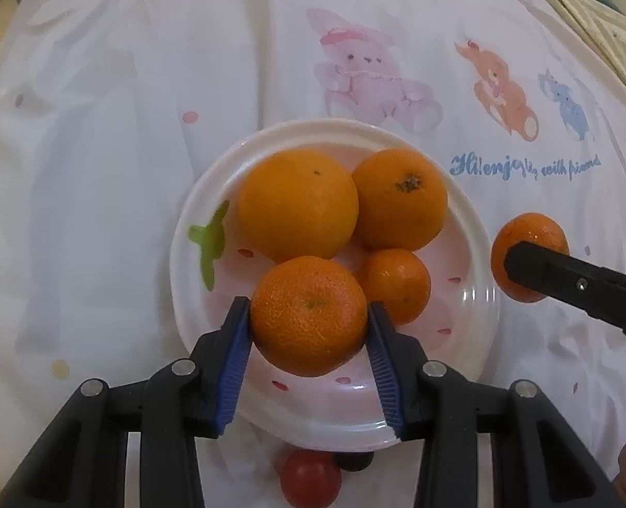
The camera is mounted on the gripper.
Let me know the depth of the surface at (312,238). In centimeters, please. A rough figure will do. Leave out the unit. 15
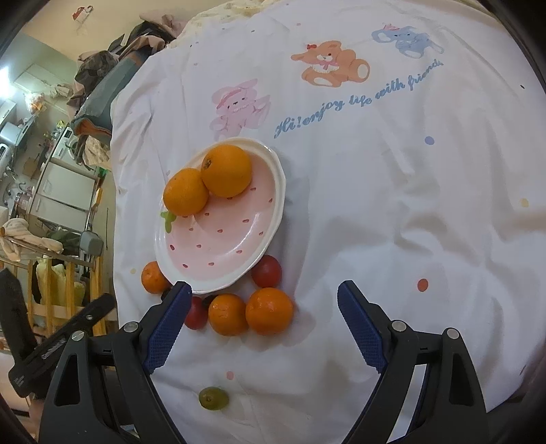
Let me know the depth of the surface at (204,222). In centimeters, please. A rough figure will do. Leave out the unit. 27
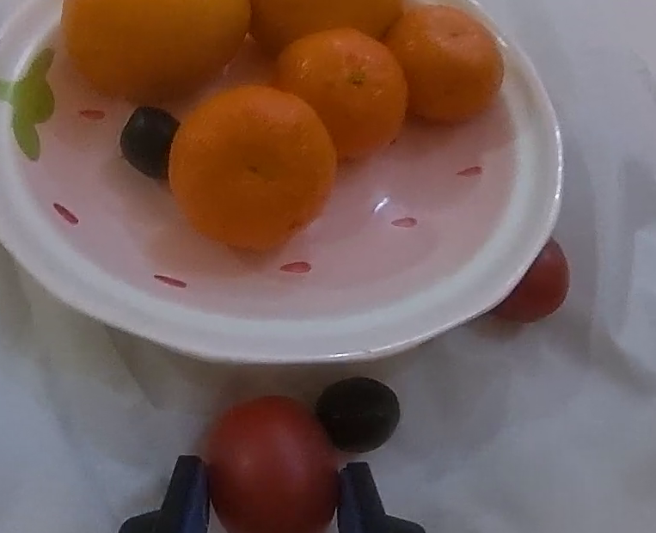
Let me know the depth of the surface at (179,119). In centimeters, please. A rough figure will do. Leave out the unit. 17
